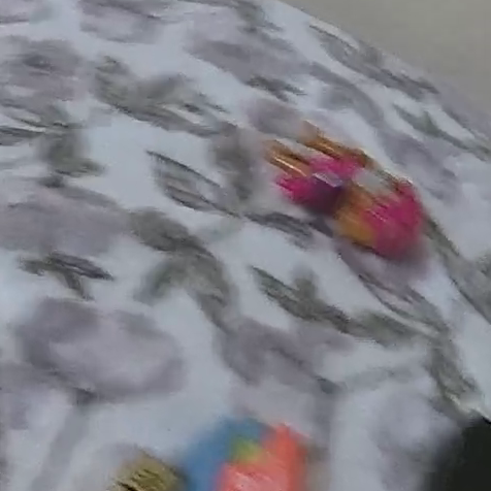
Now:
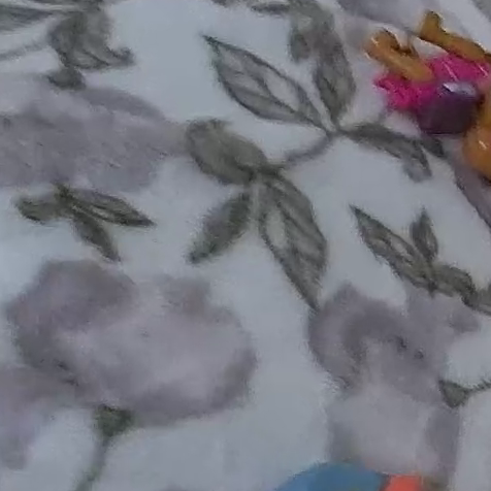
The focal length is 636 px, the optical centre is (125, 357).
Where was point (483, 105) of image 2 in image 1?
[352, 194]
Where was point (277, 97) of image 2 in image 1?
[201, 194]
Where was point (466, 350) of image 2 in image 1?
[338, 359]
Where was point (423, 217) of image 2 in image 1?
[307, 272]
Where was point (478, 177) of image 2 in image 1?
[352, 244]
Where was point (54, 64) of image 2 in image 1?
[43, 170]
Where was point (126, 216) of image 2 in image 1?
[93, 271]
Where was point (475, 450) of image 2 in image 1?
[347, 426]
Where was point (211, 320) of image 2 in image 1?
[152, 338]
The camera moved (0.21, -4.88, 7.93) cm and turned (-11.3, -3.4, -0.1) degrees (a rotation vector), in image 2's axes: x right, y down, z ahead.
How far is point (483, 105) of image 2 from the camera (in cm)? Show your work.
Same point in image 1: (352, 194)
Lens distortion: too large to triangulate
Depth ≈ 18.4 cm
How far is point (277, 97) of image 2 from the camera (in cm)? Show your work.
Same point in image 1: (201, 194)
Lens distortion: too large to triangulate
Depth ≈ 20.3 cm
